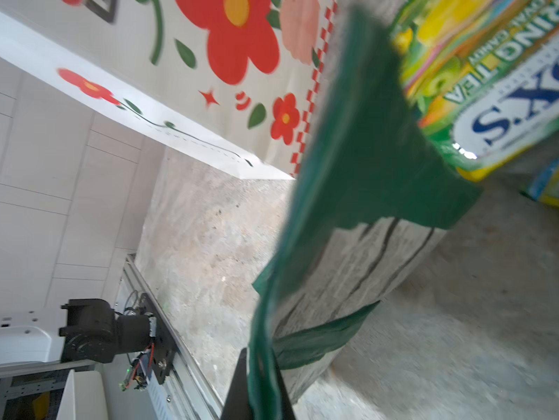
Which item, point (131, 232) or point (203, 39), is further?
point (131, 232)

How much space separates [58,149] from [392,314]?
2.470ft

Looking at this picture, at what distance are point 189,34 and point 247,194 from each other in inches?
7.74

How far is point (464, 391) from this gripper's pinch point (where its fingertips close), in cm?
14.5

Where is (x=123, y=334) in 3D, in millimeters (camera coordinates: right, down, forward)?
(-277, 205, 379)

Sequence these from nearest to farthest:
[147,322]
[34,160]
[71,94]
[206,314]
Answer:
1. [71,94]
2. [206,314]
3. [147,322]
4. [34,160]

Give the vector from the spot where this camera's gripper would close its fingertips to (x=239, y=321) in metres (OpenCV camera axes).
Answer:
(-0.043, 0.079, 0.203)

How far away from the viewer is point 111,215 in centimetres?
63.2

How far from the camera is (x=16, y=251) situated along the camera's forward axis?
506 mm

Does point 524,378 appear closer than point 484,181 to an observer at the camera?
Yes

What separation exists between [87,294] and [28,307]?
12.6 cm

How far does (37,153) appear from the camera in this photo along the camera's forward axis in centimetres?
51.1

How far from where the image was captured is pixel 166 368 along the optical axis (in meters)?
0.37

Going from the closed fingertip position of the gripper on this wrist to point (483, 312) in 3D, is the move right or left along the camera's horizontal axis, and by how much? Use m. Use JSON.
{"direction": "right", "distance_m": 0.134}

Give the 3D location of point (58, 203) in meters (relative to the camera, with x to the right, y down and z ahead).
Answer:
(-0.565, -0.017, 0.549)

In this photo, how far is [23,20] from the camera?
111 millimetres

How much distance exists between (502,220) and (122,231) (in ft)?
2.59

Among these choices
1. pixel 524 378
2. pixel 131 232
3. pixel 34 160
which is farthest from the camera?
pixel 131 232

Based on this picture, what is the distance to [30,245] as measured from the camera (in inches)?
20.56

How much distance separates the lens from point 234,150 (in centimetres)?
23.3

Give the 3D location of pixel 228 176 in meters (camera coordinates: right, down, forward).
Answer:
(-0.086, -0.050, 0.384)

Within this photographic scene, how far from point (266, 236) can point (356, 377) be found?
0.16 m

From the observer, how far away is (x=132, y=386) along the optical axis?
1.468ft

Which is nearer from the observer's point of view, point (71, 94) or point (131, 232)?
point (71, 94)

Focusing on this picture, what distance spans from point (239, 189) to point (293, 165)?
114mm

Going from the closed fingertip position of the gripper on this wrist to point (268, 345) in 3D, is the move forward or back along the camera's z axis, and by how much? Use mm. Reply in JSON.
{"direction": "back", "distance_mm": 18}

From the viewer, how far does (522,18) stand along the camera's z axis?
0.511ft
